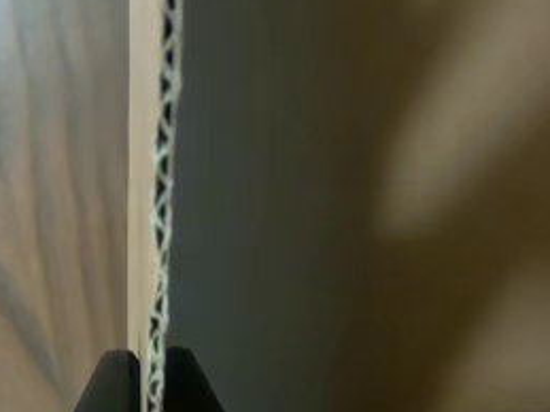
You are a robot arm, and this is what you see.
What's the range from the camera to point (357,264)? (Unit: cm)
The distance between the lens and point (357,264) is 22.7 cm.
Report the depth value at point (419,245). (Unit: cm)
Seen from the camera, point (419,245) lies at a depth of 22.9 cm.
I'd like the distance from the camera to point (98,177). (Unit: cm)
In camera coordinates, point (98,177) has a depth of 20.4 cm.
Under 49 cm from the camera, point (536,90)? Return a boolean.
True
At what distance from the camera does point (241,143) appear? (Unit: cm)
From the viewpoint of this photo, point (241,143) is 20.5 cm away.
